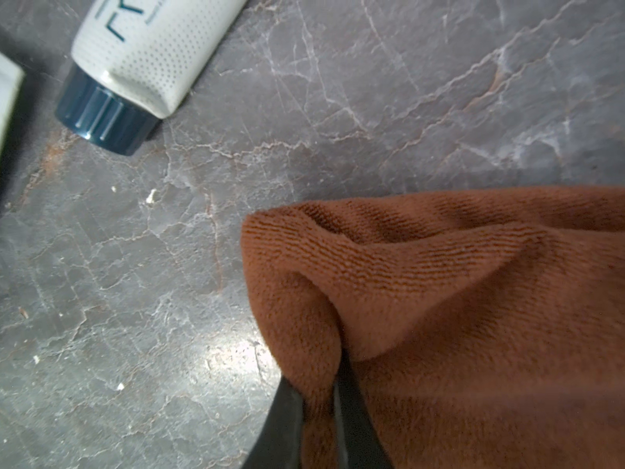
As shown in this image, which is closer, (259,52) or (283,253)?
(283,253)

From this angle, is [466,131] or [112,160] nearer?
[466,131]

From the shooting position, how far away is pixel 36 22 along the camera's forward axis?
0.12 m

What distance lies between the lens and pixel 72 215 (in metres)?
0.13

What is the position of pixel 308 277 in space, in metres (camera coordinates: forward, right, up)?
(0.080, -0.001, -0.012)

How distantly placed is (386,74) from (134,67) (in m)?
0.09

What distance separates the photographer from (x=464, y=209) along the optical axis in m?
0.10

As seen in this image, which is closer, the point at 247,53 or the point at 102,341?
the point at 247,53

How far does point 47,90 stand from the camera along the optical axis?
0.408 feet

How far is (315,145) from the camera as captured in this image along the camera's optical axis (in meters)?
0.11

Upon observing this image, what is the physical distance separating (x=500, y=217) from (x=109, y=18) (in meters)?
0.14

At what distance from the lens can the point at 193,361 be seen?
0.425 ft

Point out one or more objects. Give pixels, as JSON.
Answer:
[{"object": "brown cloth", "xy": [474, 305]}]

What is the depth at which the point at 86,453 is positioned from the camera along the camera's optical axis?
0.15 metres

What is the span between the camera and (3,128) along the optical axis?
119 mm

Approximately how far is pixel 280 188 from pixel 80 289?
116 mm

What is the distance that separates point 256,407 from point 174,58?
5.52 inches

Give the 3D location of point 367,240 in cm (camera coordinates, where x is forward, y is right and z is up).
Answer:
(9.6, 2.0, -0.2)
